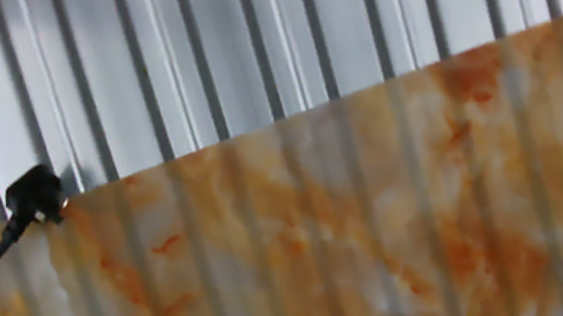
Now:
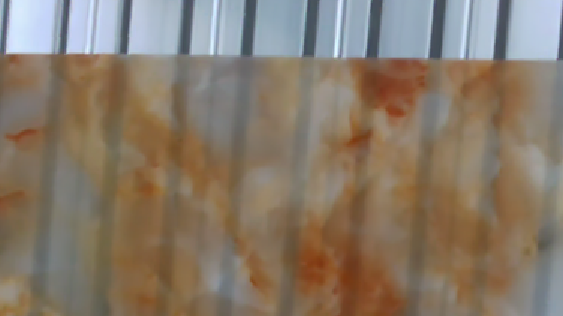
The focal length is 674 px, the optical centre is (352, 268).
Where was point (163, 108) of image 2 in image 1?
[281, 172]
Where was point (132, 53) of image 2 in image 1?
[234, 135]
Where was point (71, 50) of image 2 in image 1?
[178, 154]
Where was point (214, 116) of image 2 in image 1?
[328, 162]
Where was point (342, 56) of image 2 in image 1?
[419, 67]
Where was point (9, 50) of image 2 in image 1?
[122, 174]
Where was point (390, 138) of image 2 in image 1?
[486, 122]
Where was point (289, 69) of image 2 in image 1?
[377, 96]
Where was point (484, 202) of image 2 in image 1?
out of view
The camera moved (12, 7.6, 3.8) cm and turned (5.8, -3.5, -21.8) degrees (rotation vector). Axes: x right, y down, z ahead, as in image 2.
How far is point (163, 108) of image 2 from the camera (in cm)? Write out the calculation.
In image 1: (281, 172)
Lens distortion: small
With the camera's turn undone = (281, 172) rotated by (-5.8, 3.5, 21.8) degrees = (349, 228)
Parallax in x = 349 − 163 = 186 px
Pixels from centre = 349 − 352 = -3 px
Depth = (focal length × move right − pixels from centre × move ahead) / parallax = (674 × 12 − (-3) × 3.8) / 186 = (8088 − (-11.4)) / 186 = 8099.4 / 186 = 43.5 cm
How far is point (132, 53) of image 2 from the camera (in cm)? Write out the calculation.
In image 1: (234, 135)
Lens distortion: small
With the camera's turn undone = (234, 135) rotated by (-5.8, 3.5, 21.8) degrees = (320, 178)
Parallax in x = 320 − 132 = 188 px
Pixels from centre = 320 − 352 = -32 px
Depth = (focal length × move right − pixels from centre × move ahead) / parallax = (674 × 12 − (-32) × 3.8) / 188 = (8088 − (-121.6)) / 188 = 8209.6 / 188 = 43.7 cm
